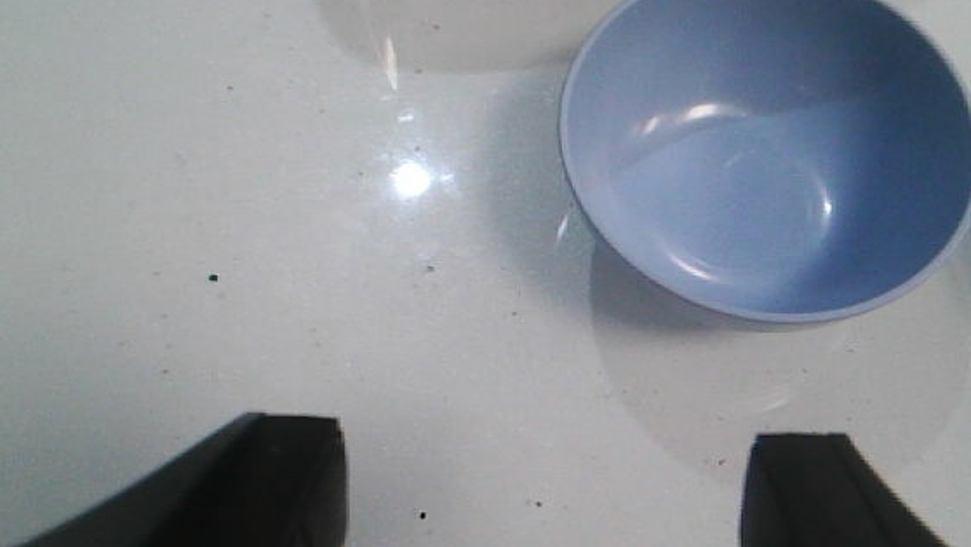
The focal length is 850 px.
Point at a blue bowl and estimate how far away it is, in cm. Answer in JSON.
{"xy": [771, 143], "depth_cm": 32.9}
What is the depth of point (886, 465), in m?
0.286
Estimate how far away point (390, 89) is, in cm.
34.3
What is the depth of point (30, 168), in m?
0.327
